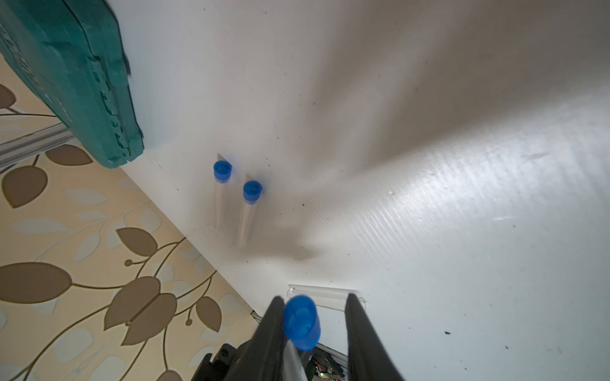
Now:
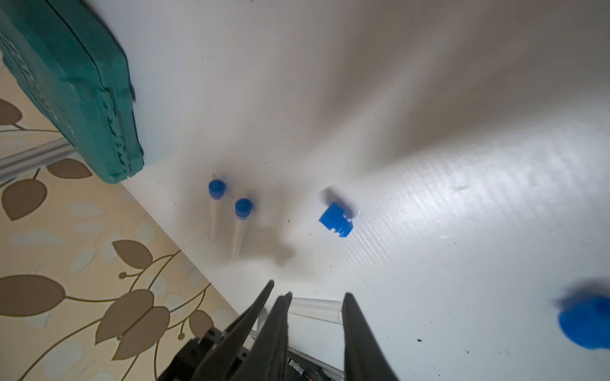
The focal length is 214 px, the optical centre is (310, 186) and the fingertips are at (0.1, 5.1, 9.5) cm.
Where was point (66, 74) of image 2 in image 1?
[48, 37]
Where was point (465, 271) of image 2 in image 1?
[522, 259]
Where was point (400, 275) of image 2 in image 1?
[433, 263]
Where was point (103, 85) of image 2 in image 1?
[92, 53]
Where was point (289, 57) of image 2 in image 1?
out of view
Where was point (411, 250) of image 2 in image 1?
[452, 235]
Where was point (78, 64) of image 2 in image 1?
[62, 25]
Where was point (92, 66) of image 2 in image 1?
[78, 28]
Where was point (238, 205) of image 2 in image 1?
[246, 188]
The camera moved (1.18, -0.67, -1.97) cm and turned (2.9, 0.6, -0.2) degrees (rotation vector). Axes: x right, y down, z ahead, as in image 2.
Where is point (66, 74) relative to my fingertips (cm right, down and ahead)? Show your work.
In image 1: (48, 37)
Lens distortion: small
Corrected for the turn = (48, 37) rotated by (-2.9, -0.6, 0.2) degrees = (52, 50)
Parallax in y = 50 - 74 = -24 px
Pixels from centre = 50 - 186 = -136 px
Depth = (focal length * move down - pixels from centre * move ahead) / parallax = (214 * (-0.67) - (-136) * (-1.97)) / (-24) = (-143.38 - 267.92) / (-24) = -411.3 / (-24) = 17.1 cm
Right of the camera ≈ -19.6 cm
Down from the camera ≈ -8.3 cm
Offset = (right, down, depth) - fingertips = (-19.6, -8.3, 17.1) - (0.1, 5.1, 9.5) = (-19.7, -13.4, 7.6) cm
Between the fingers? no
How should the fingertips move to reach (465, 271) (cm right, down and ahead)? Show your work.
In image 1: (522, 259)
Lens distortion: small
Corrected for the turn = (522, 259) rotated by (-2.9, -0.6, 0.2) degrees = (521, 271)
Parallax in x = 521 - 465 = 56 px
Pixels from centre = 521 - 310 = 211 px
Depth = (focal length * move right - pixels from centre * move ahead) / parallax = (214 * 1.18 - 211 * (-1.97)) / 56 = (252.52 - (-415.67)) / 56 = 668.19 / 56 = 11.9 cm
Right of the camera ≈ 8.7 cm
Down from the camera ≈ 4.4 cm
Offset = (right, down, depth) - fingertips = (8.7, 4.4, 11.9) - (0.1, 5.1, 9.5) = (8.6, -0.7, 2.4) cm
Between the fingers? no
